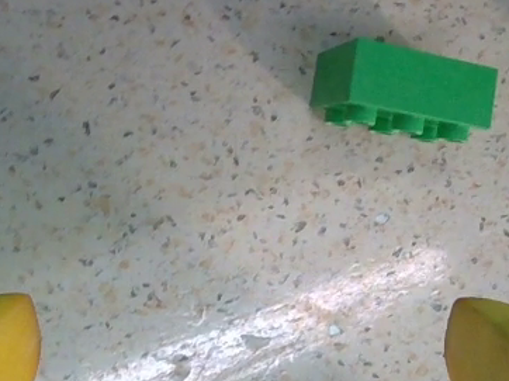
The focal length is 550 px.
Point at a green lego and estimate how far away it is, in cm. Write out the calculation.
Position in the image: (384, 87)
Edges: (316, 75), (493, 106)
Size in the image = sqrt((493 - 316)**2 + (106 - 75)**2) = 180 px
Physical size ~ 5.5 cm
Distance = focal length * physical size / size in the image = 550 * 5.5 / 180 = 16.8 cm
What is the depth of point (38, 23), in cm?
16.8
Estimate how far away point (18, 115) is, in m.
0.17
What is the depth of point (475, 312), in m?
0.08
